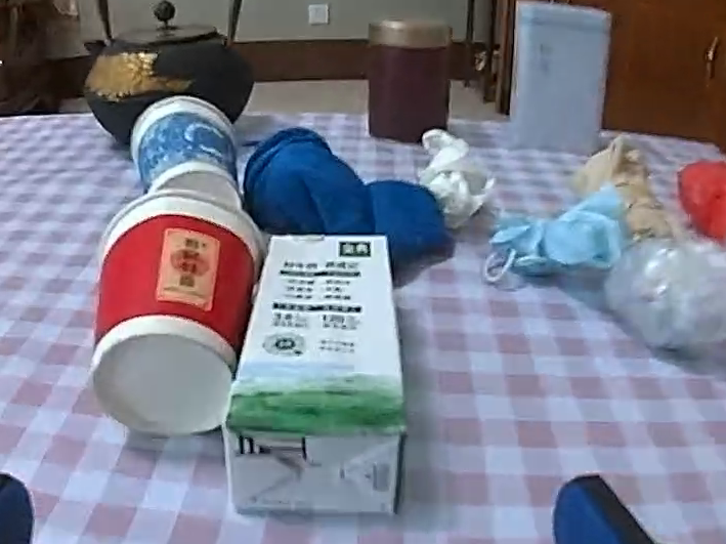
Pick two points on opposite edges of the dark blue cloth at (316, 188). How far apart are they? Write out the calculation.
Real span ≈ 11.8 cm
Edges: (246, 168), (444, 225)
Apparent span = sqrt((444 - 246)^2 + (225 - 168)^2) = 206 px
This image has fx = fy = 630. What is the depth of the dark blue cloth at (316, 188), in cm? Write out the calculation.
Distance from the camera = focal length * real span / apparent span = 630 * 11.8 / 206 = 36.1 cm
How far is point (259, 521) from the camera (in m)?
0.192
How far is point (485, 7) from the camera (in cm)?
225.5
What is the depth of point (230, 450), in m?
0.182
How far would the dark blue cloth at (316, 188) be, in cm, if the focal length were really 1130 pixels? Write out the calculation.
Distance from the camera = focal length * real span / apparent span = 1130 * 11.8 / 206 = 64.7 cm
